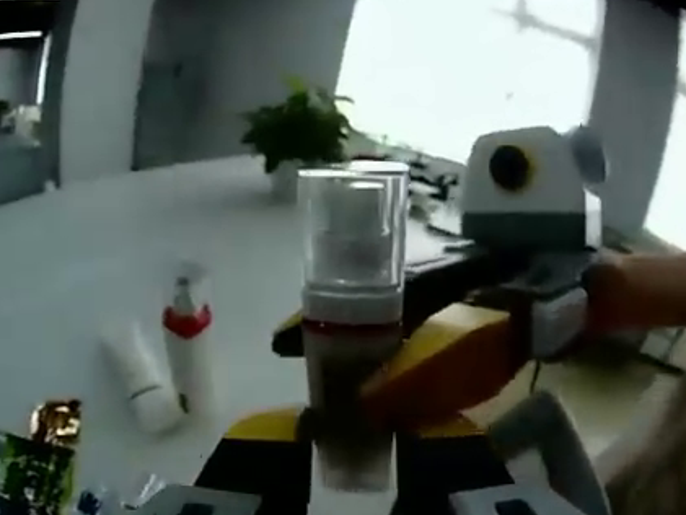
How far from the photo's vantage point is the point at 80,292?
434 millimetres

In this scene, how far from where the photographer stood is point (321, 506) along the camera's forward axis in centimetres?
25.2

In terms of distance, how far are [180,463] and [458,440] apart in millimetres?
291

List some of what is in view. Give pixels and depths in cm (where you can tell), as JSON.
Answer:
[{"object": "pump bottle", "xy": [351, 331], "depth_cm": 8.9}, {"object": "potted plant", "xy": [303, 127], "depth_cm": 93.0}, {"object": "gold sachet", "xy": [54, 421]}, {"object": "green-black sachet", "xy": [13, 470]}, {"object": "red collar", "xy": [186, 321], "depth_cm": 25.8}]

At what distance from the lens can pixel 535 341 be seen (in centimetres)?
10.5

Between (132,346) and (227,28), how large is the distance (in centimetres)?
286.4

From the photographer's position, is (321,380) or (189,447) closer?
(321,380)

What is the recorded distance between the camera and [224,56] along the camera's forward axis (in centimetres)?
238.7

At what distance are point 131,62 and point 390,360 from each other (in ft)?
9.899

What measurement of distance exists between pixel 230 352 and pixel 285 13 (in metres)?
2.617

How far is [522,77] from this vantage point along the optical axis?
1728 mm

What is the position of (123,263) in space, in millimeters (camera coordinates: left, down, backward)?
(402, 10, -540)

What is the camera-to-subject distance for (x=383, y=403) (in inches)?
3.33

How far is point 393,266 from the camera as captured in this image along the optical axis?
3.40 inches

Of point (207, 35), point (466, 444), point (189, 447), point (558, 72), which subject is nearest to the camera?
point (466, 444)

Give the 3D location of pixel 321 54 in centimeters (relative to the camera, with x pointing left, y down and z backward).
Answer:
(14.8, -144.7, -216.5)

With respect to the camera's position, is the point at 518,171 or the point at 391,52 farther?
the point at 391,52

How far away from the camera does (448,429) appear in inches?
3.53
